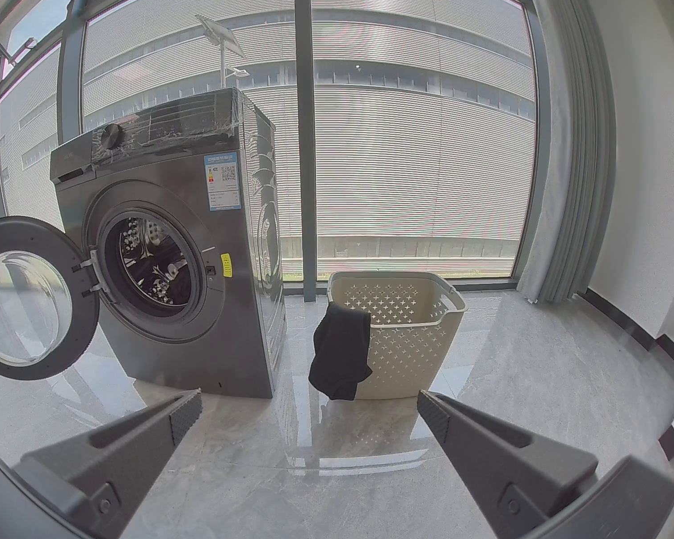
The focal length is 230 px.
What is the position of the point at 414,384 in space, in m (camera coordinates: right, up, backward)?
(0.253, -0.356, -0.676)

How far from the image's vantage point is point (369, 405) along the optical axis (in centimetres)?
68.0

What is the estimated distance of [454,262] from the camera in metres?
1.47

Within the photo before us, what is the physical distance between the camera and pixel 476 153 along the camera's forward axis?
116.3 centimetres

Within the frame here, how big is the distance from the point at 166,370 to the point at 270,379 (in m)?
0.36

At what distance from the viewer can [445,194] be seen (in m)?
1.25

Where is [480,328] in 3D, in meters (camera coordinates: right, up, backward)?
(0.736, -0.290, -1.079)

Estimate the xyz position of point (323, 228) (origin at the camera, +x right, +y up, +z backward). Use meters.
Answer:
(-0.071, 0.225, -1.252)

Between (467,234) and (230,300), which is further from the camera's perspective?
(467,234)

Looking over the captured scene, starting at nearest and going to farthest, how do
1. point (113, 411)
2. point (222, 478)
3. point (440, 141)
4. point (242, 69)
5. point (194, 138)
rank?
1. point (194, 138)
2. point (222, 478)
3. point (113, 411)
4. point (242, 69)
5. point (440, 141)

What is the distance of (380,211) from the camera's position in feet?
4.12

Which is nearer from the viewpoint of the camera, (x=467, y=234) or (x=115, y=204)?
(x=115, y=204)

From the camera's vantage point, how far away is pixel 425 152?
114.3 centimetres

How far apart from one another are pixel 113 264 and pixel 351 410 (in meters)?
0.84

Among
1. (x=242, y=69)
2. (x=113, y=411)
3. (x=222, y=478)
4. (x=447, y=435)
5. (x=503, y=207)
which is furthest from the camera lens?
(x=503, y=207)

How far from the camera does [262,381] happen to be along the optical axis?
0.62 m

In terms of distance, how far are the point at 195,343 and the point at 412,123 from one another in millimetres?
1345

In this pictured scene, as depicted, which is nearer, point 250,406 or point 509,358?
point 250,406

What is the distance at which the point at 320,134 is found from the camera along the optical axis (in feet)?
3.42

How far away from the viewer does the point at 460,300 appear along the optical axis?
64.1 cm

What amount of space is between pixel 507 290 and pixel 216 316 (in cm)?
180.3

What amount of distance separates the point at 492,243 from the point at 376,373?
4.265 feet

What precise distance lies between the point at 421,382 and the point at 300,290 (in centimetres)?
81.5
